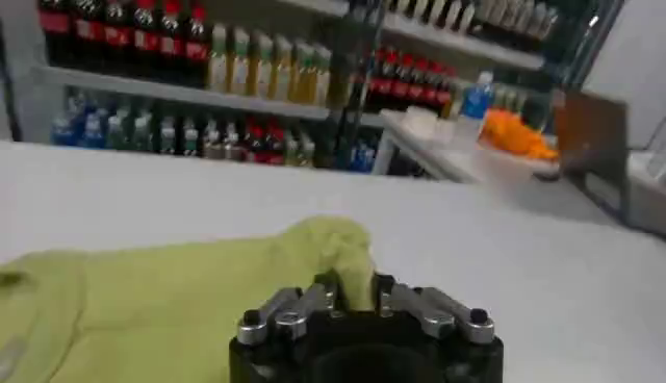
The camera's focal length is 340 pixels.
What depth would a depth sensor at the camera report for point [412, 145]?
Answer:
1019 millimetres
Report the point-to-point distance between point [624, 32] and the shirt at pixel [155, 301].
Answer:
2258 millimetres
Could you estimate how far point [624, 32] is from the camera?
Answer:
1657 millimetres
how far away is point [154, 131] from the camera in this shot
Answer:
1186 millimetres
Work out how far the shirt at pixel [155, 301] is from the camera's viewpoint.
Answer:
264 millimetres
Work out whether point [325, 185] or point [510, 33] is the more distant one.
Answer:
Point [510, 33]
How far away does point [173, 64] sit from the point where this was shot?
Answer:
1089 millimetres
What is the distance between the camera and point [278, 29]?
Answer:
1423 millimetres
